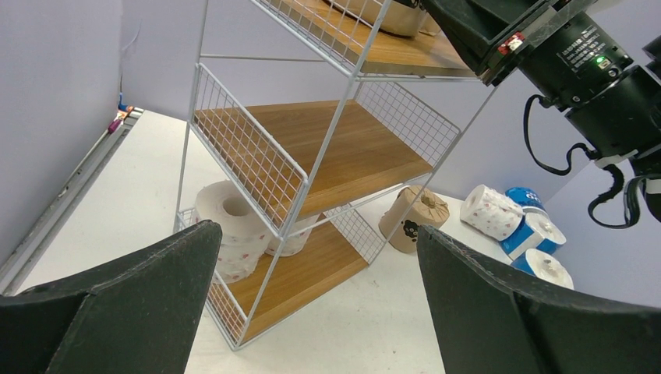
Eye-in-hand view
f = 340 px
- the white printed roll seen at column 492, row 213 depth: 85.2 centimetres
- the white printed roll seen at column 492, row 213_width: 14.2 centimetres
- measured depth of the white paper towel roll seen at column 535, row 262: 70.8 centimetres
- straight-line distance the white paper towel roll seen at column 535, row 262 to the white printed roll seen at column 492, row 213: 17.3 centimetres
